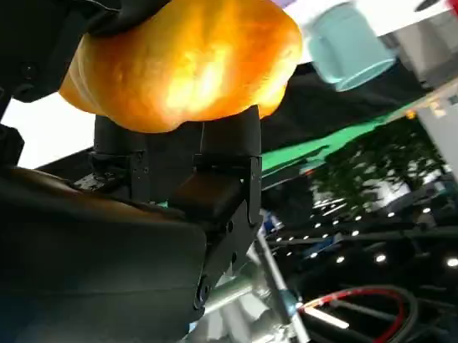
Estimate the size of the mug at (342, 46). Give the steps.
Real size ≈ 11.0 cm
Edges: (318, 17), (369, 79)
Size in the image = √((369 − 318)² + (79 − 17)²) = 80 px
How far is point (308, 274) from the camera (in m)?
4.575
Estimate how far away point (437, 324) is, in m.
3.111
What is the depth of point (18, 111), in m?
0.346
